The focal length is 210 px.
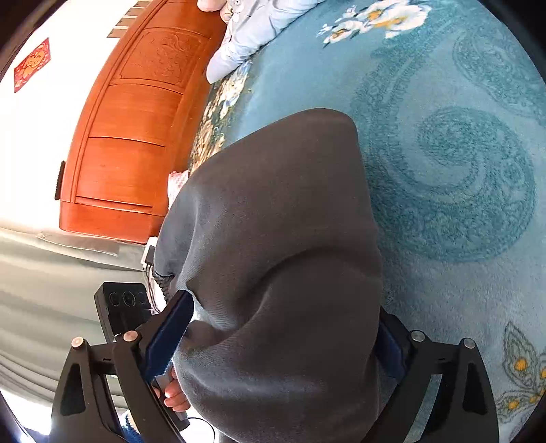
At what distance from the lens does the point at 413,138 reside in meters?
0.089

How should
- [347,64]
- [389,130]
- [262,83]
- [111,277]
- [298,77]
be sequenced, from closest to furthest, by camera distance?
[389,130]
[347,64]
[298,77]
[262,83]
[111,277]

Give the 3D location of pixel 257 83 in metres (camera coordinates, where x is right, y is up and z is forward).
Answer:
(-0.024, 0.271, 0.305)

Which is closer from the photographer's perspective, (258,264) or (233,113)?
(258,264)

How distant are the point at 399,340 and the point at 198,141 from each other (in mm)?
821

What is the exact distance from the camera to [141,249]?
869mm

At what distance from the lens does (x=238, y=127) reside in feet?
1.123

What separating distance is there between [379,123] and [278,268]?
11.2cm

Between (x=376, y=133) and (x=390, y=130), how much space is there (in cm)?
1.1

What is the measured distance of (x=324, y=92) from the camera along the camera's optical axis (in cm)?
15.6

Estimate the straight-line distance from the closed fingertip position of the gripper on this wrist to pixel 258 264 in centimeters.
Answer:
5.3

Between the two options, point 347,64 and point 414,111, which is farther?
point 347,64

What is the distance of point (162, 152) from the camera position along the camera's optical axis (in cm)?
75.1

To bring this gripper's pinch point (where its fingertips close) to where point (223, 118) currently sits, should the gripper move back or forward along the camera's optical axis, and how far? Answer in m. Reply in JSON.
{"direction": "forward", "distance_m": 0.333}

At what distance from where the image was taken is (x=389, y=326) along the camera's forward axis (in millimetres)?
74

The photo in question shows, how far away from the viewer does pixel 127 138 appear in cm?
65.1

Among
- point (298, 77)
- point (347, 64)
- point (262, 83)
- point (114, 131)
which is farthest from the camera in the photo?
point (114, 131)

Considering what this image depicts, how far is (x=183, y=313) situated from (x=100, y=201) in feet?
2.927

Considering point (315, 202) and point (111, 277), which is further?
point (111, 277)

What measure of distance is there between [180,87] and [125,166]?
426 mm

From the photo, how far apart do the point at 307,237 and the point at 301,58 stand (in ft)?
0.839

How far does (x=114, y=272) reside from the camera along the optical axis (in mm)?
794

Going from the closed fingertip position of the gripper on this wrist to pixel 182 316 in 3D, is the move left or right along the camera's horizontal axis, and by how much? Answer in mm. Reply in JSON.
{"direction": "left", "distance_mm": 46}

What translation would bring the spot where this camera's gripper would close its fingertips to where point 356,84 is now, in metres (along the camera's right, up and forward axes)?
(0.066, 0.155, -0.006)

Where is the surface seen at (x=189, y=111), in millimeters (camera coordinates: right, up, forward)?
(-361, 543, 759)

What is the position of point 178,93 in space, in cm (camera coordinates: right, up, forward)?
(-41.1, 62.4, 70.8)

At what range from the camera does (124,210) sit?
0.719 m
